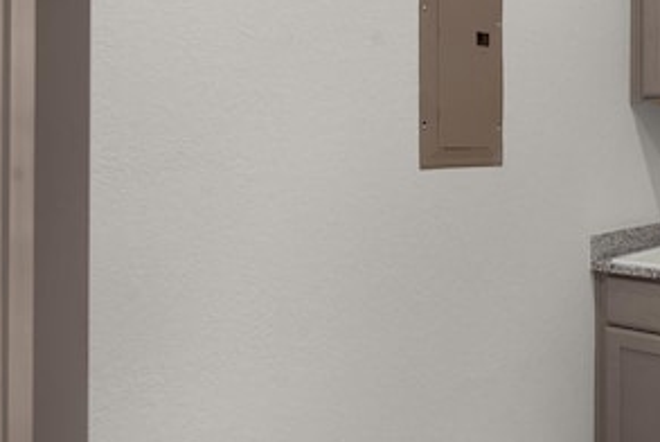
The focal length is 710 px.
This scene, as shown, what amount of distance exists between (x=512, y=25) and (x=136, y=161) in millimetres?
1310

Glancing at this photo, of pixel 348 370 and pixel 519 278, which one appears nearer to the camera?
pixel 348 370

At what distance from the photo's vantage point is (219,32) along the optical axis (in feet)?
4.94

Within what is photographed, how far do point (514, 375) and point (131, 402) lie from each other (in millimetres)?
1282

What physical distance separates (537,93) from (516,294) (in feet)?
2.22

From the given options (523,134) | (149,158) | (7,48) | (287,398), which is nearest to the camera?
(7,48)

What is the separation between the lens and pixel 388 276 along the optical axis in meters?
1.90

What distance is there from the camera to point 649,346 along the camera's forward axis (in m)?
2.47

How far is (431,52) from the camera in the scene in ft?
6.37

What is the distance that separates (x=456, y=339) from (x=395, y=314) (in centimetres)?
28

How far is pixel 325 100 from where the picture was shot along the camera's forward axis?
1.71 metres

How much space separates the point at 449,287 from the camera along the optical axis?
2.07 meters

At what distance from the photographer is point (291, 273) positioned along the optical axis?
1690mm

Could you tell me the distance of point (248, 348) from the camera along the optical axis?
1.63 meters

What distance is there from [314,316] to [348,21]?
28.2 inches

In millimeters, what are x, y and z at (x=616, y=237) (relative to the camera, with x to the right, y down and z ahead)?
(1131, 74, 2679)

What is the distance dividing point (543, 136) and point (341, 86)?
3.05 feet

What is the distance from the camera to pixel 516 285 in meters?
2.28

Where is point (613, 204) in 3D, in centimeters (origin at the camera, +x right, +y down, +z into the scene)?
(113, -6, 268)

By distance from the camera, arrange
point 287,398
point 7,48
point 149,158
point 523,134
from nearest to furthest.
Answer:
point 7,48
point 149,158
point 287,398
point 523,134

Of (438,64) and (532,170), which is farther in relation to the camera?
(532,170)

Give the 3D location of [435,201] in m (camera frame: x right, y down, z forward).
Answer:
(0.31, -0.06, 2.01)

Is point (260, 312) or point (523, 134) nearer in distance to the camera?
point (260, 312)
